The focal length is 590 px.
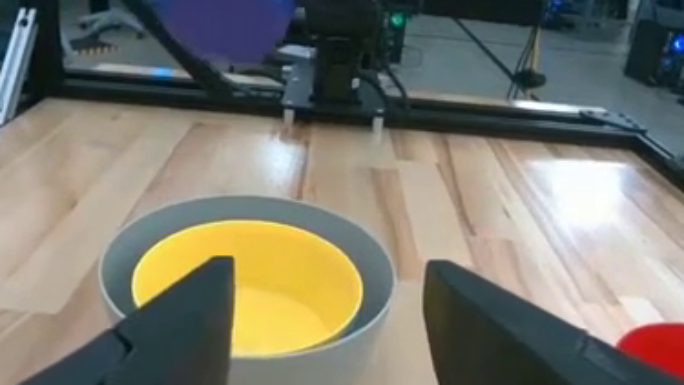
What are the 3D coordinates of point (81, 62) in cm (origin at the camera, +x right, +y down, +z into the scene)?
(-34.9, -17.3, 75.7)

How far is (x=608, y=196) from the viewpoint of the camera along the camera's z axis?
601mm

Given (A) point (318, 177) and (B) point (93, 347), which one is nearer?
(B) point (93, 347)

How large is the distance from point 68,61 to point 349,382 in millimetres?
626

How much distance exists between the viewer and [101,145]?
57.6 centimetres

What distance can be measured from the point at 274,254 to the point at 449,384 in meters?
0.277

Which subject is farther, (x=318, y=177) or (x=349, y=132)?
(x=349, y=132)

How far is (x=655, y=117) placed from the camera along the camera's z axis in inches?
136.36

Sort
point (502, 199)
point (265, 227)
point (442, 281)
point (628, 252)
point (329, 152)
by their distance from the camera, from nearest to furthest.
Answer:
point (442, 281), point (265, 227), point (628, 252), point (502, 199), point (329, 152)

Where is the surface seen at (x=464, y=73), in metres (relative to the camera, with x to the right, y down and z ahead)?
(0.672, -0.664, 3.370)

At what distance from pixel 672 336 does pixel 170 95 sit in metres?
0.563

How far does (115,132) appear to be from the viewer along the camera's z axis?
0.611 meters

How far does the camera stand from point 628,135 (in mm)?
737

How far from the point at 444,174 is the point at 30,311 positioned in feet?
1.316

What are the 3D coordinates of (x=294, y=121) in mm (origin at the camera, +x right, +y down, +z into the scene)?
(-58, -85, 700)

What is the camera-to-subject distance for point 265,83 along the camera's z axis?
2.580 feet

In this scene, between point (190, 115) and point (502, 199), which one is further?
point (190, 115)

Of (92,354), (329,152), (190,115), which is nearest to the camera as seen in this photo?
(92,354)

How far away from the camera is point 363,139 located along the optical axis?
0.674 meters

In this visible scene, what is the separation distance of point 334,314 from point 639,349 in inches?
6.27

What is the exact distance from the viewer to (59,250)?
0.402 meters

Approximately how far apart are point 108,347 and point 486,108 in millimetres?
757

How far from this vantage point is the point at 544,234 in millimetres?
514
